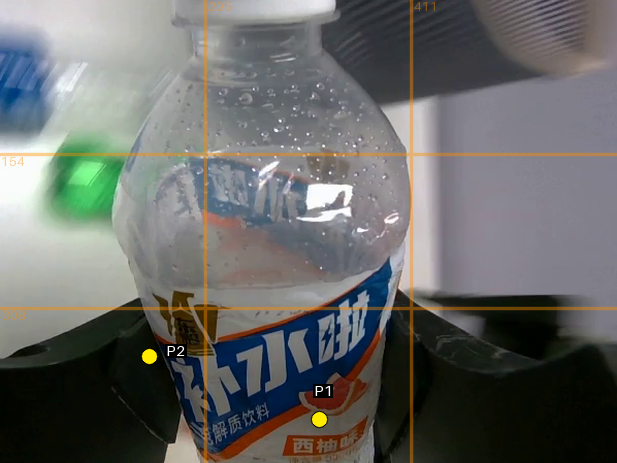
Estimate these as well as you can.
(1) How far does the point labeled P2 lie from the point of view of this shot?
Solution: 9.8cm
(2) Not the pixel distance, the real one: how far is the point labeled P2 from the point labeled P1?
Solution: 4.4cm
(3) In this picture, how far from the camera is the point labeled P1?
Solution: 8.9cm
